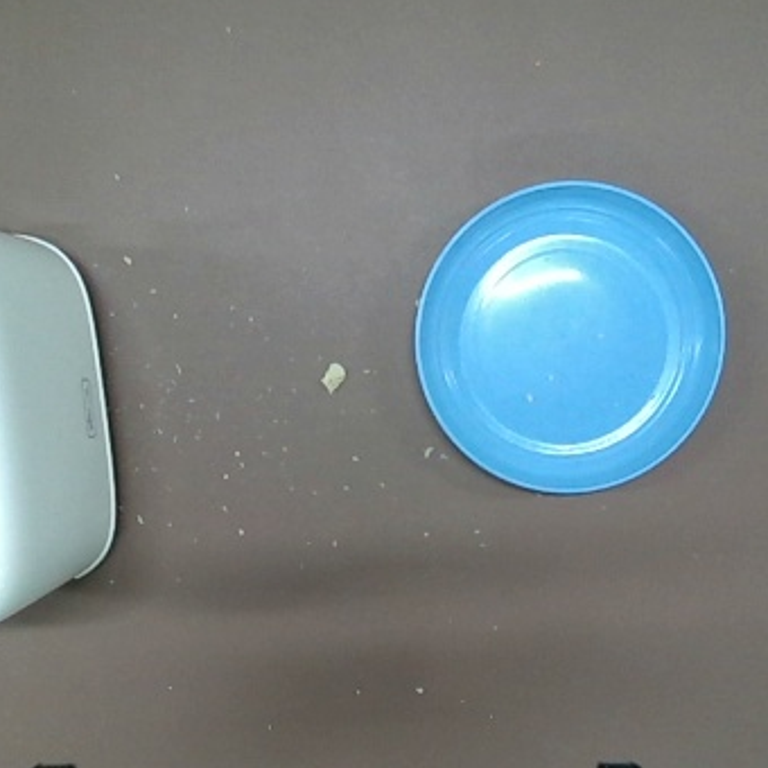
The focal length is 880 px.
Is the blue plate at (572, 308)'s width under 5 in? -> no
